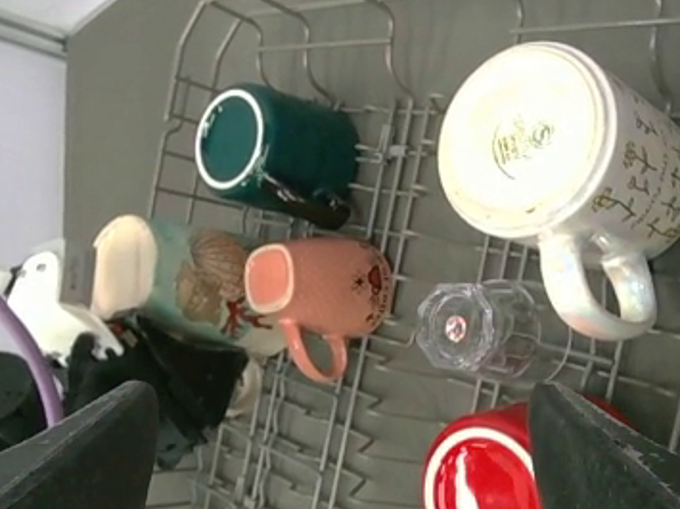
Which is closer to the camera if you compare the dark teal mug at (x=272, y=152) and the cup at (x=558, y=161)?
The cup.
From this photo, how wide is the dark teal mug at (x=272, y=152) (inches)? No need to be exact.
3 inches.
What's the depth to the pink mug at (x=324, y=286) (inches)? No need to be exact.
19 inches.
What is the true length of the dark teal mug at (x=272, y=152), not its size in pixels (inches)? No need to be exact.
5 inches.
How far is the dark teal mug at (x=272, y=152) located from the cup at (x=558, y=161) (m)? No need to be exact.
0.25 metres.
